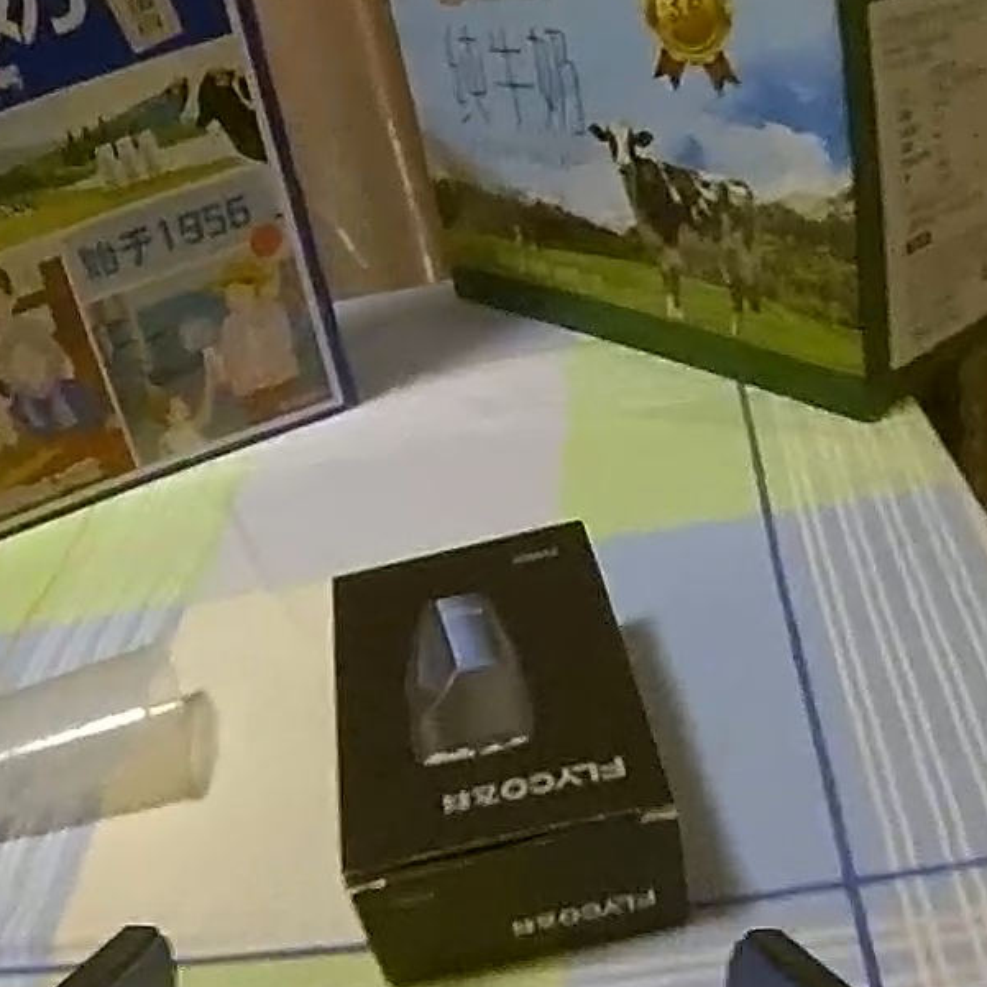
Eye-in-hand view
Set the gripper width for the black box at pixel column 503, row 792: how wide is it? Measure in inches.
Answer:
3 in
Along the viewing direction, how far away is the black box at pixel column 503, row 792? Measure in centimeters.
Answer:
29 cm
